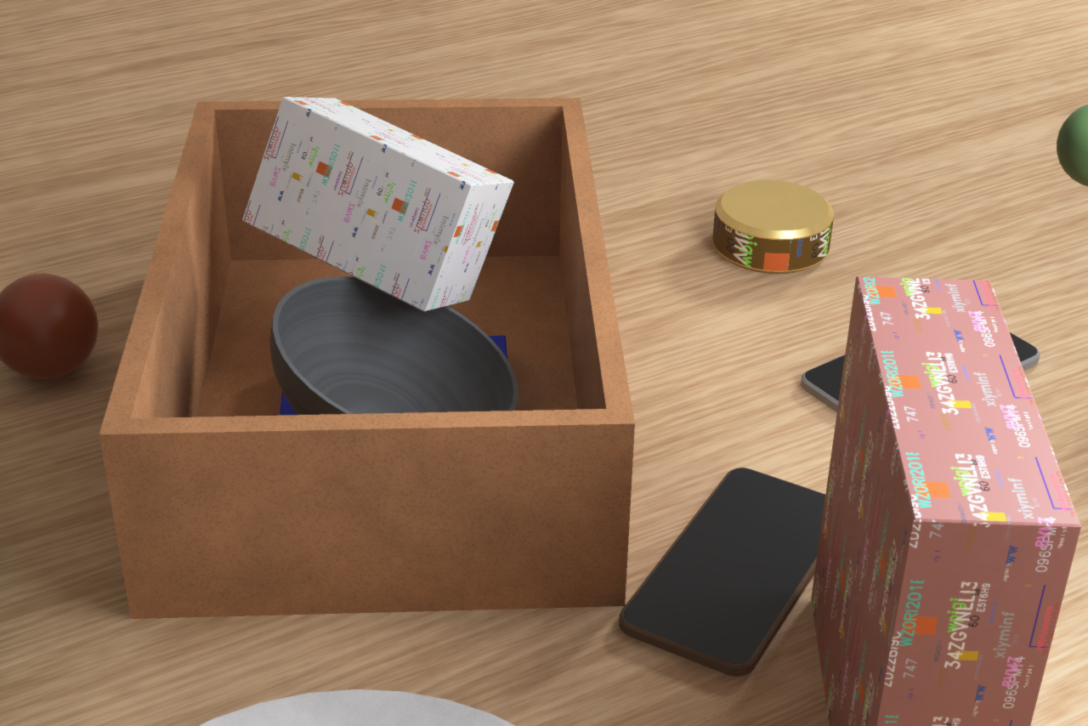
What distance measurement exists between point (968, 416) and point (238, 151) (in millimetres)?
608

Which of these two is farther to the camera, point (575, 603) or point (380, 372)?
point (380, 372)

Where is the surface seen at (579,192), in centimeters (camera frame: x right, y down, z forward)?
(2.2, -10.5, 99.6)

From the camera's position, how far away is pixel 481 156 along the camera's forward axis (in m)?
1.117

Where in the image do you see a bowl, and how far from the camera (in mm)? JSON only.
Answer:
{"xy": [382, 354], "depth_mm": 972}

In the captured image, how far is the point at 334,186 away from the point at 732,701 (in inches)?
14.75

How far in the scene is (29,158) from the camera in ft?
4.224

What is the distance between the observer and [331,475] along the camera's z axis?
804mm

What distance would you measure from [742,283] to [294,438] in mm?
448

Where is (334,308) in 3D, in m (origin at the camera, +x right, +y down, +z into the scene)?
(-0.124, -0.032, 0.957)

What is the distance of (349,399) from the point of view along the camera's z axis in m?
0.939

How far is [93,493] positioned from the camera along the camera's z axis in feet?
3.071

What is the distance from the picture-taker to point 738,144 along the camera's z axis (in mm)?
1325

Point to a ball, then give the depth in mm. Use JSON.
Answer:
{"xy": [46, 326], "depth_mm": 990}

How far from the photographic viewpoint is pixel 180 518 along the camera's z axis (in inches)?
32.05

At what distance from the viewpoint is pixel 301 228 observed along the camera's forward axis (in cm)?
95.9

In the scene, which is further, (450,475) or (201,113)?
(201,113)

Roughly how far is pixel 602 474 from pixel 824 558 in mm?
122

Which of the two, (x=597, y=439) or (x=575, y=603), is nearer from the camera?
(x=597, y=439)
